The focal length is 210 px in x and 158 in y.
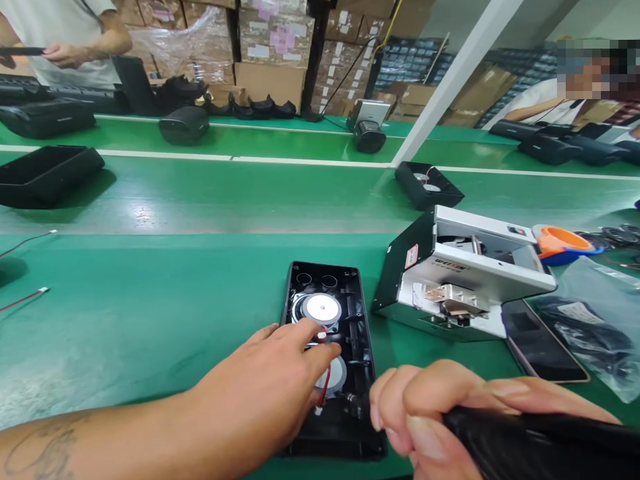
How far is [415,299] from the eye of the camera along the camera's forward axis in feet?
0.90

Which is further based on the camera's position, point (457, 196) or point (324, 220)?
point (457, 196)

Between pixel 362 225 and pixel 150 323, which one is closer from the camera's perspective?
pixel 150 323

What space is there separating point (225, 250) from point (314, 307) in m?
0.20

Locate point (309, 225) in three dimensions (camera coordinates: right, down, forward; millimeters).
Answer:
(-24, -41, 446)

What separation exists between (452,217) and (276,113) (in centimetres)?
110.4

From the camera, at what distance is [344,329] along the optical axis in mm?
280

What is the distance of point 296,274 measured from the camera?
29.8cm

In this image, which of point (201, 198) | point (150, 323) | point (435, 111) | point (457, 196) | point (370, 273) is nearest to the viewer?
point (150, 323)

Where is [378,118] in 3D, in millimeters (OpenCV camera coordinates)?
(248, -696, 952)

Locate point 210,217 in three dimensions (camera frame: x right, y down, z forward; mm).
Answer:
(-229, -62, 419)

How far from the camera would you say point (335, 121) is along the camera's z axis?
1.14m

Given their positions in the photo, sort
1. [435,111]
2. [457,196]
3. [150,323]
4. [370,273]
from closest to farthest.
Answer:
1. [150,323]
2. [370,273]
3. [457,196]
4. [435,111]

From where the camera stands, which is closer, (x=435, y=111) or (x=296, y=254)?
(x=296, y=254)

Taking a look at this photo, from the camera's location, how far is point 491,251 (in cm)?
32.6

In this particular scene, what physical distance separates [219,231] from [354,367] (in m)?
0.34

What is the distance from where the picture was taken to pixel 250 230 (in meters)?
0.40

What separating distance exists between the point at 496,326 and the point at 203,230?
1.516ft

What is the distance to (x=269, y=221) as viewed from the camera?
43.6 cm

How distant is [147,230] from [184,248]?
0.11 m

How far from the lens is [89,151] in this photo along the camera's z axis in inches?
16.50

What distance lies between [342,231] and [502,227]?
0.768 feet

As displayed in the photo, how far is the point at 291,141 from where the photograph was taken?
3.508 feet
